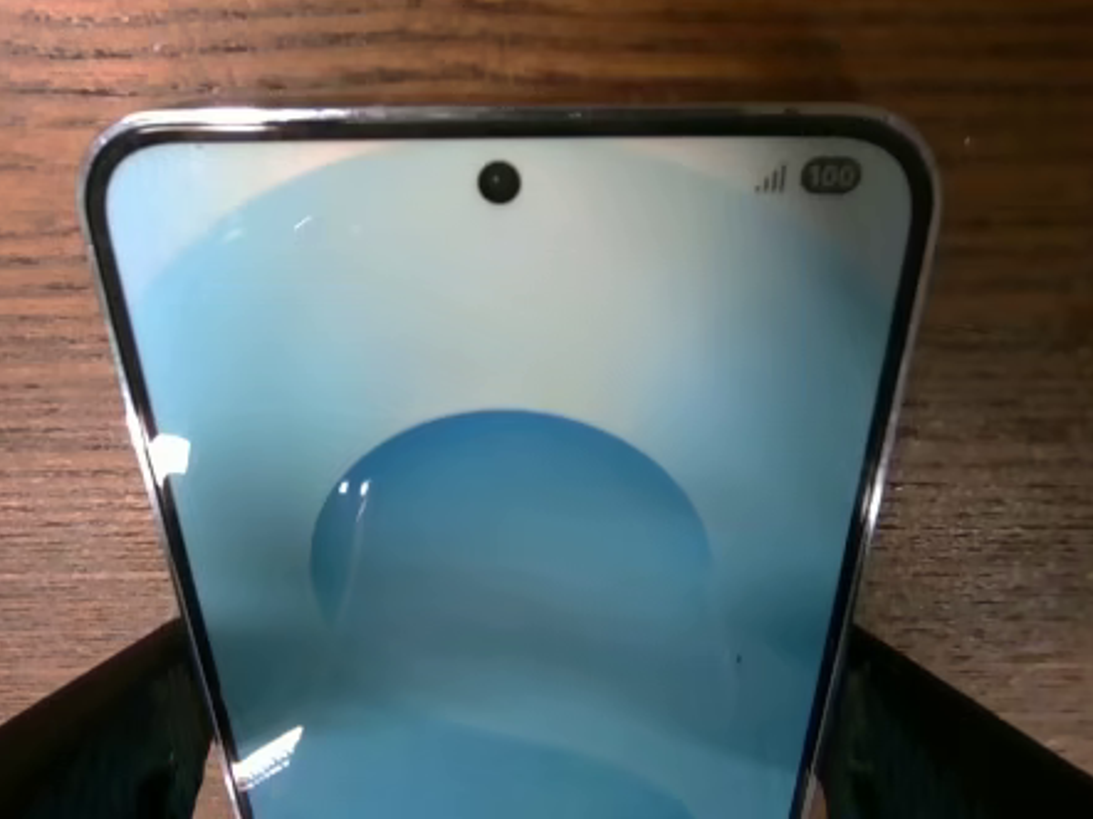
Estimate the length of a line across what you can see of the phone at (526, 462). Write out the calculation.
Real size ≈ 7.4 cm
Opposite edges: (142, 462), (884, 462)
Size in pixels = 884 − 142 = 742 px
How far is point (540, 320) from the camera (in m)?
0.073
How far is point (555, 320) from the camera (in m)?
0.073
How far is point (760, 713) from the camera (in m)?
0.090
